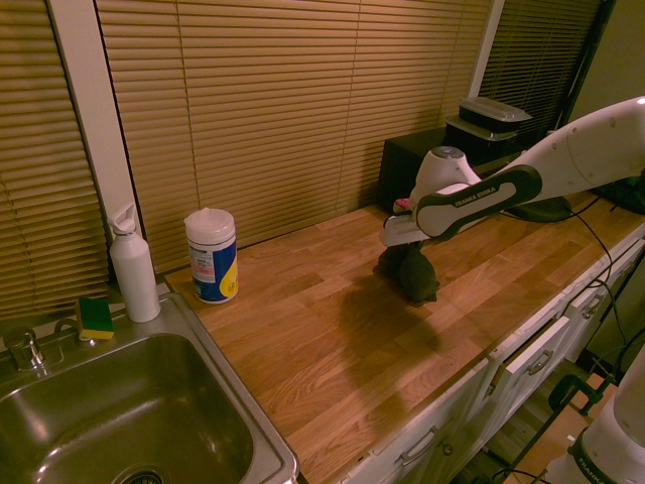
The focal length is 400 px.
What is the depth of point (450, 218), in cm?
74.9
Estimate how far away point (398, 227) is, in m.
0.933
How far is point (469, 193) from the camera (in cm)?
70.9
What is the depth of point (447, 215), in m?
0.750
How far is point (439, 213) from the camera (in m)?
0.760
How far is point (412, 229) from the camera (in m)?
0.962
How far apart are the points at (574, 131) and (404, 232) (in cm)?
42.7
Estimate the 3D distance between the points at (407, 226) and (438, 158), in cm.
18.4
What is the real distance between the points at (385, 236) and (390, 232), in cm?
2.0
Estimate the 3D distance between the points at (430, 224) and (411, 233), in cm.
19.1
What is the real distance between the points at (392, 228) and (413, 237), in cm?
8.2
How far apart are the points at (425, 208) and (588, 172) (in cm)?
27.0
